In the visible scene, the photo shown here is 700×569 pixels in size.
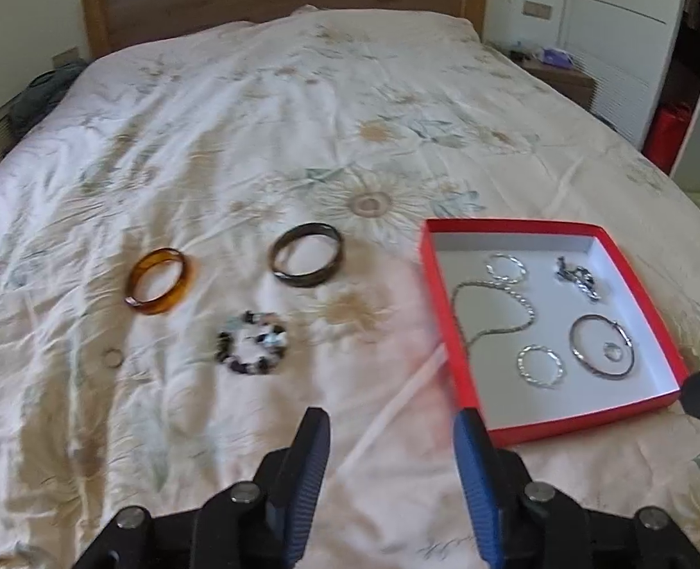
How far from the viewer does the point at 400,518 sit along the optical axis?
0.218 metres

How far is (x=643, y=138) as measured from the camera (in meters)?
1.253

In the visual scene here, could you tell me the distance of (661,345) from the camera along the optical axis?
27.1 cm

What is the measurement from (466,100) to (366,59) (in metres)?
0.398

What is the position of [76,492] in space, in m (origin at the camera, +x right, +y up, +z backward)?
(-0.225, -0.156, -0.225)

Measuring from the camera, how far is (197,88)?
2.760 feet

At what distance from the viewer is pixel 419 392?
0.284 m

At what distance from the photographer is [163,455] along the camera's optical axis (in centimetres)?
25.2

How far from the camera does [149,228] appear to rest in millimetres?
412

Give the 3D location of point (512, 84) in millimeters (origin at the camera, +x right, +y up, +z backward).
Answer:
(394, 517, -849)

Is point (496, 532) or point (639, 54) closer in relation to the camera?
point (496, 532)

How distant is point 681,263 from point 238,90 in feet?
2.886

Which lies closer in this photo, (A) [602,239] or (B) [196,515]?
(B) [196,515]

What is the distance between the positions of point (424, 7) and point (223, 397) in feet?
6.073

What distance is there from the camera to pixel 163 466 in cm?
24.6

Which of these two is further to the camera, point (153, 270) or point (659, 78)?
point (659, 78)

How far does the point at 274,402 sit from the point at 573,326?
0.873ft
